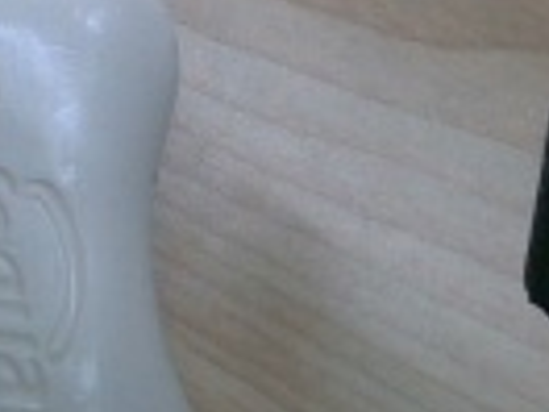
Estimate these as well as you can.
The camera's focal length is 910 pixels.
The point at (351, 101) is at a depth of 153 millimeters.
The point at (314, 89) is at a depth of 152 millimeters.
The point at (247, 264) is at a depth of 147 millimeters.
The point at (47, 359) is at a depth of 110 millimeters.
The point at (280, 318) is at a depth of 147 millimeters.
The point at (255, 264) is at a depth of 147 millimeters.
